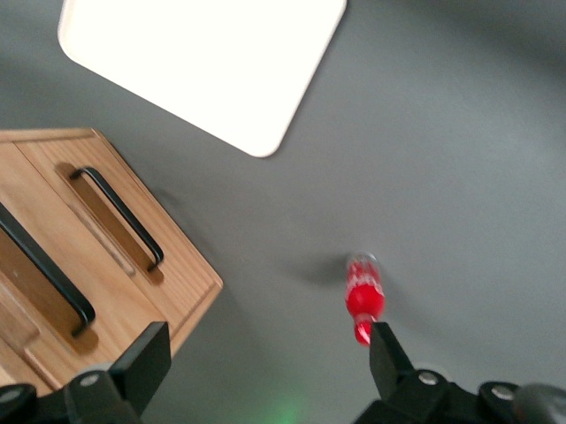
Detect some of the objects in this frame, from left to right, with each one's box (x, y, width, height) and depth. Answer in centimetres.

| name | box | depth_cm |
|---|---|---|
| wooden drawer cabinet | [0, 129, 222, 262] | 44.4 |
| white rectangular board | [58, 0, 289, 157] | 50.8 |
| red plastic bottle | [345, 254, 40, 92] | 43.7 |

